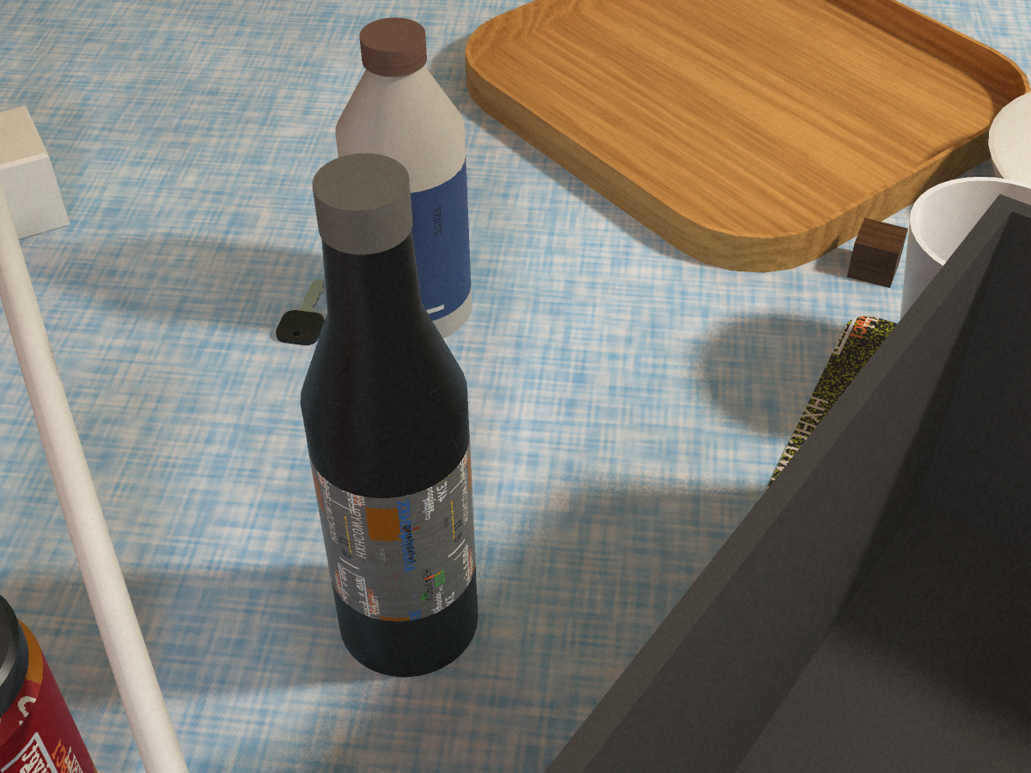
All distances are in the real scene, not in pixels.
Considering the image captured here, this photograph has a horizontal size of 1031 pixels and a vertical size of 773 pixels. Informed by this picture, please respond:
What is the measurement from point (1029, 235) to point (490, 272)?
0.318m

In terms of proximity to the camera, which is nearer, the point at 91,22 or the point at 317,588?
the point at 317,588

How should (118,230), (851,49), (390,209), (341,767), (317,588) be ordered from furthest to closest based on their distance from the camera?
(851,49) > (118,230) > (317,588) > (341,767) > (390,209)

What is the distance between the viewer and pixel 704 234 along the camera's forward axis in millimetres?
727

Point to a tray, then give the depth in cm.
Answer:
(745, 112), 84.1 cm

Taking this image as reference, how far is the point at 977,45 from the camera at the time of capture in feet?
2.816

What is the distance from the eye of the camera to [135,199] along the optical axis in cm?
78.6

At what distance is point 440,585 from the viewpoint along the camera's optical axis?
0.515 meters

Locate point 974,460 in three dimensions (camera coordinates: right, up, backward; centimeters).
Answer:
(20.0, -3.2, -57.7)

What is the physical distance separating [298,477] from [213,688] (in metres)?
0.118

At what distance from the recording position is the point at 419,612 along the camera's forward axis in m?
0.521

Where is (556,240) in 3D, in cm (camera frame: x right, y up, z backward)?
(2.3, 8.3, -75.5)

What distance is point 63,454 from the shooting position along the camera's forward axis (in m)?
0.415

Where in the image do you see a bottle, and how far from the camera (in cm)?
[387, 434], 45.0 cm

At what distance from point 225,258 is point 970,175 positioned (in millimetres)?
445

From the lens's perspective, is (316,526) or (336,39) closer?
(316,526)

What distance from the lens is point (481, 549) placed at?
598mm

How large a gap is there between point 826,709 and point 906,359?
164 mm

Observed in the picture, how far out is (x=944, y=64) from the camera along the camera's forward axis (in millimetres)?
880
